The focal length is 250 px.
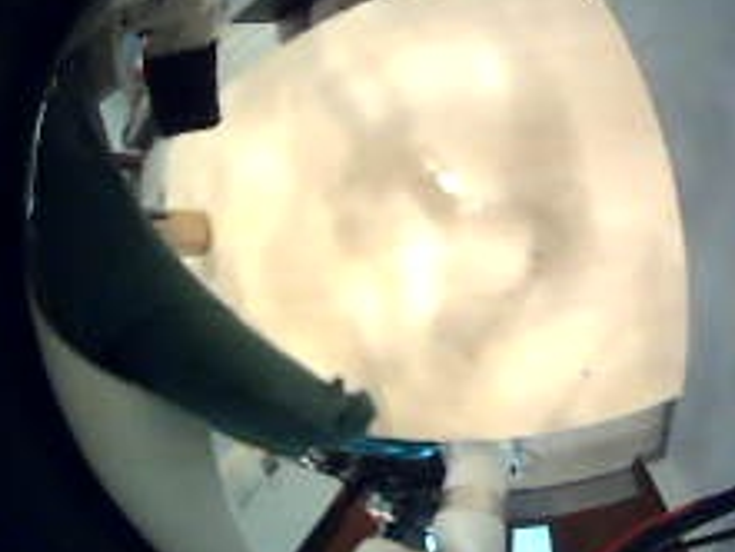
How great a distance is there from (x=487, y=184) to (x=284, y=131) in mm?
370

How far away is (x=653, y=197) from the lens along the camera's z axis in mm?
155

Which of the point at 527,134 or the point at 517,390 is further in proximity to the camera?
the point at 517,390

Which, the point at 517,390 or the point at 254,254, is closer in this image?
the point at 517,390

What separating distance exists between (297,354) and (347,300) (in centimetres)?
17.2

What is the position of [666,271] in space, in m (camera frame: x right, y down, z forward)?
(0.362, 0.018, 0.162)

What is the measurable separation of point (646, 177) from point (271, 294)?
62.8cm

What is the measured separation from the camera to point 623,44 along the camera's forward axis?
11.4 centimetres

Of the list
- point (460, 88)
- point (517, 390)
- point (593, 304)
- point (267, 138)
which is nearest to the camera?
point (593, 304)

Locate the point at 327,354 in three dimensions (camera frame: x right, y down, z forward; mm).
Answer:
(-72, 132, 445)

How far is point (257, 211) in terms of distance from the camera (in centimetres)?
47.6

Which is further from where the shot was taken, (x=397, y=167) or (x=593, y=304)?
(x=397, y=167)

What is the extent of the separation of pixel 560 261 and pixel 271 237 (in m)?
0.465

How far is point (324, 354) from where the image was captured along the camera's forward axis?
44.9 cm

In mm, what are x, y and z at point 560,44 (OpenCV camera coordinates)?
(226, -310, 168)

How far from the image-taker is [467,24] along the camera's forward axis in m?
0.228

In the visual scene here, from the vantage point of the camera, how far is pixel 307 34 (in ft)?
1.229

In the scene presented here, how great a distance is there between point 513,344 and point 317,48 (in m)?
0.594

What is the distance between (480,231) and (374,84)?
10.79 inches

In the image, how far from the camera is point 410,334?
0.357m

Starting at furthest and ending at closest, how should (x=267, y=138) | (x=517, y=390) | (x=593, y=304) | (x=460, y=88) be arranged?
1. (x=267, y=138)
2. (x=517, y=390)
3. (x=460, y=88)
4. (x=593, y=304)

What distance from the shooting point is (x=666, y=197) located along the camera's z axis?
0.144 m

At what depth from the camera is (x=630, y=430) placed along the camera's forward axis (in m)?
0.672
